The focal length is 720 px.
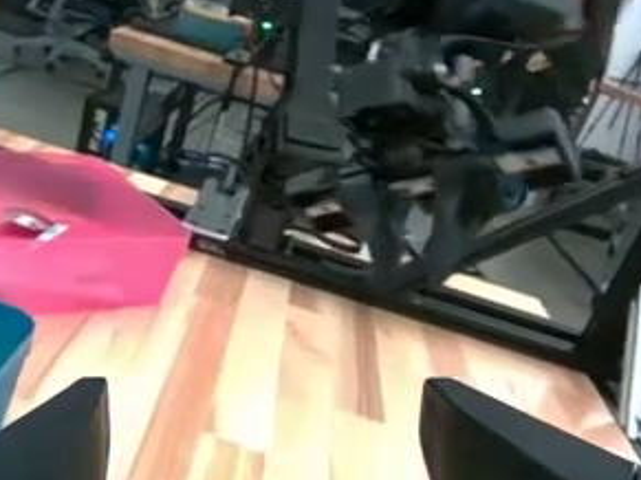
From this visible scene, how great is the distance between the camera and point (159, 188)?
2.820 feet

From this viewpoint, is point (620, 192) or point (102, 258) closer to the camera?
point (102, 258)

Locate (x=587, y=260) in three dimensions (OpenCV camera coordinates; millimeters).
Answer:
(1556, 136, 4564)

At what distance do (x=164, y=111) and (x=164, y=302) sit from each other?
202.7 centimetres

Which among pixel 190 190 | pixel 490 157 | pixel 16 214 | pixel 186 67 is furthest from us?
pixel 186 67

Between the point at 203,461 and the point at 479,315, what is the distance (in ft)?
1.385

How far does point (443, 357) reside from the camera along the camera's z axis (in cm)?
70.0

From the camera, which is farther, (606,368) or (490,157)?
(606,368)

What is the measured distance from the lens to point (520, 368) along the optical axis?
2.414 ft

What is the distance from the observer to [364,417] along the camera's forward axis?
0.551 m

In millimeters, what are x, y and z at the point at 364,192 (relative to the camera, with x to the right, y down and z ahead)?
(26, -30, 475)

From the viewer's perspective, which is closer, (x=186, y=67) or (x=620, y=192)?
(x=620, y=192)

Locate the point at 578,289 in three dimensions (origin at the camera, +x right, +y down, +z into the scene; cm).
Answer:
(132.2, 26.9, 399.5)

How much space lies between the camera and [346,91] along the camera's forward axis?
1.498 feet

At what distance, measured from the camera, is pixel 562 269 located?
425.8 cm

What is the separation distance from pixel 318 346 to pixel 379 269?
0.603ft

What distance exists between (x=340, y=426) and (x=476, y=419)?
448mm

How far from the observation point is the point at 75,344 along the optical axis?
50.1 centimetres

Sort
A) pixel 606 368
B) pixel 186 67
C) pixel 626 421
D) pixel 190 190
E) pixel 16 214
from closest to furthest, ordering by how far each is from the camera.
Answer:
1. pixel 16 214
2. pixel 626 421
3. pixel 606 368
4. pixel 190 190
5. pixel 186 67

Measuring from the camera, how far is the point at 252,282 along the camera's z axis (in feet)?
2.314

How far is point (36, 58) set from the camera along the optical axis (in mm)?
4629

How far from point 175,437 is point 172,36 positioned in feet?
5.976

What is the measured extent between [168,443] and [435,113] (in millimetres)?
262
